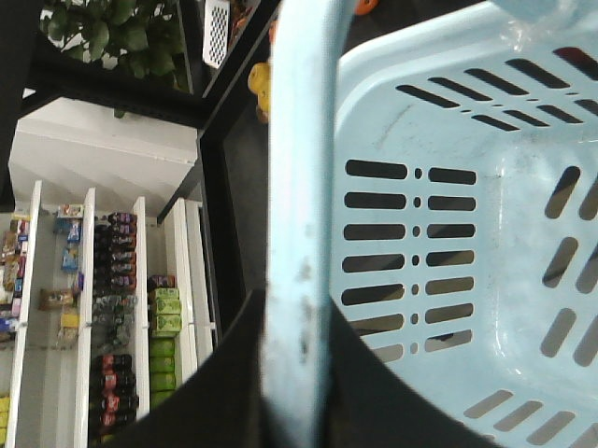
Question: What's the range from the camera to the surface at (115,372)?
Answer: 2.48 meters

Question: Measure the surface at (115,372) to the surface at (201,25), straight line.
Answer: 1.84 meters

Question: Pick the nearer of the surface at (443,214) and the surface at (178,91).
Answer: The surface at (443,214)

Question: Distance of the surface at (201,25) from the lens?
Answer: 1.69 meters

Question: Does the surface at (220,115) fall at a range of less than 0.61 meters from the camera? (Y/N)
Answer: N

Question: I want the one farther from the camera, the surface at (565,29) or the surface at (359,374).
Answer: The surface at (565,29)

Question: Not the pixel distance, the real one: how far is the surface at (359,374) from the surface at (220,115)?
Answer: 1.28 meters

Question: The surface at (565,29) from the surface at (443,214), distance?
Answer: 0.15 meters

